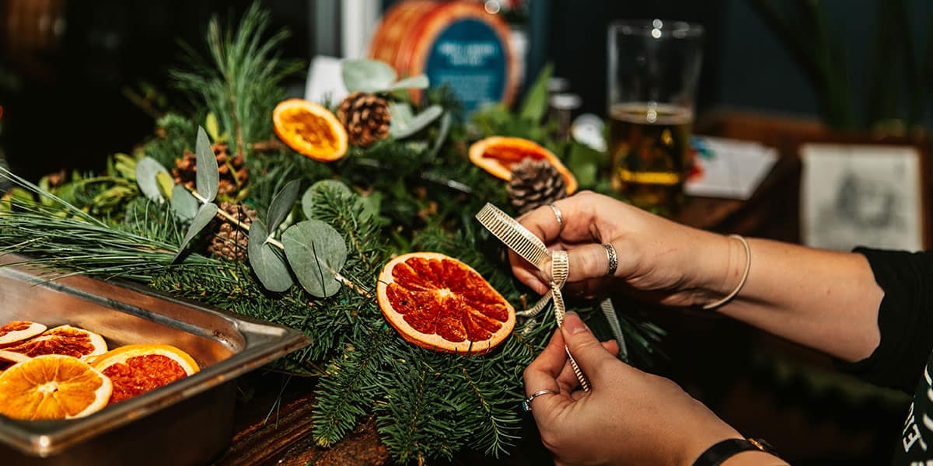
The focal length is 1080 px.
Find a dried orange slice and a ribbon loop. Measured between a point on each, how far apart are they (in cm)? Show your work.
Dried orange slice: pixel (443, 304), depth ≈ 56.2 cm
Ribbon loop: pixel (537, 260), depth ≈ 58.0 cm
Offset in the image plane ≈ 5.5 cm
Depth offset = 58.0 - 56.2 = 1.8 cm
Distance = √(offset in the image plane² + depth offset²) = √(5.5² + 1.8²) = 5.8 cm
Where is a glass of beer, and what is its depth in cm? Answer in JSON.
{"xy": [652, 109], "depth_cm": 85.3}
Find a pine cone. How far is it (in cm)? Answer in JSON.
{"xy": [224, 168], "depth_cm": 62.6}
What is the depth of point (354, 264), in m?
0.570
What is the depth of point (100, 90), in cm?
115.5
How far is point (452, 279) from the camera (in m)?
0.579
